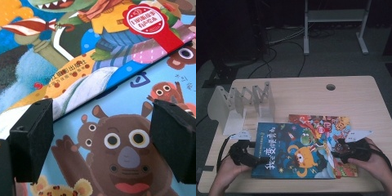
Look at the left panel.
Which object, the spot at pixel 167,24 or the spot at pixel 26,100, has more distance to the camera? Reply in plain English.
Looks like the spot at pixel 167,24.

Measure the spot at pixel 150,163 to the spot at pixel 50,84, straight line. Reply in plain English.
Somewhere around 7.1 cm.

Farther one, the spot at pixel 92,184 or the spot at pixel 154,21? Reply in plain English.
Probably the spot at pixel 154,21.

